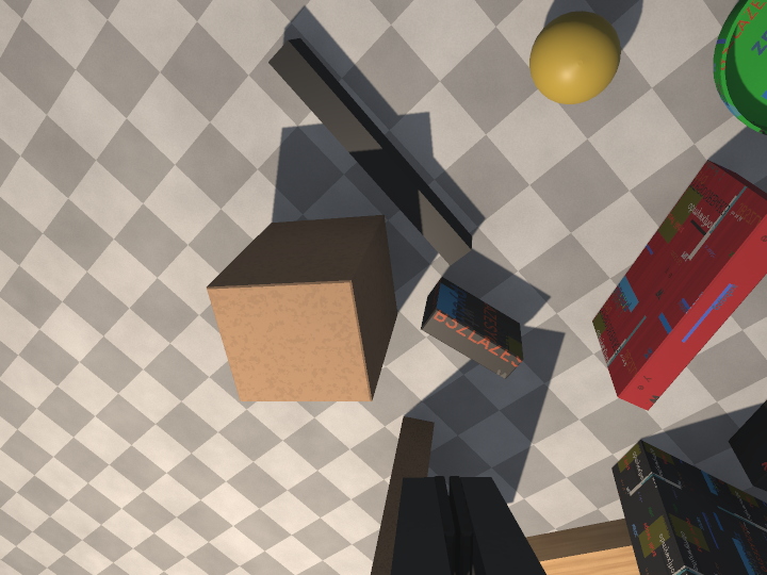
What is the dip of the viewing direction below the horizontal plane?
About 62 degrees.

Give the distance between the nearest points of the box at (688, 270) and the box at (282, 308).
About 11.8 centimetres.

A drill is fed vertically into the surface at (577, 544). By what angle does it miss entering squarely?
About 90 degrees.

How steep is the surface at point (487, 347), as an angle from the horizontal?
About 1 degree.

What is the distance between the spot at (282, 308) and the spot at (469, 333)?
About 10.6 centimetres.

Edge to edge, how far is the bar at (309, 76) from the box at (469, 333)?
About 1.7 centimetres.

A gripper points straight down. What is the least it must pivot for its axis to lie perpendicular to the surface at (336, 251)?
About 90 degrees.

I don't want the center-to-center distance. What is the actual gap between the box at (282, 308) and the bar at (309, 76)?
About 1.6 centimetres.

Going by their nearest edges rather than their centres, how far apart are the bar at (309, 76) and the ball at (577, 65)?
About 7.6 centimetres.

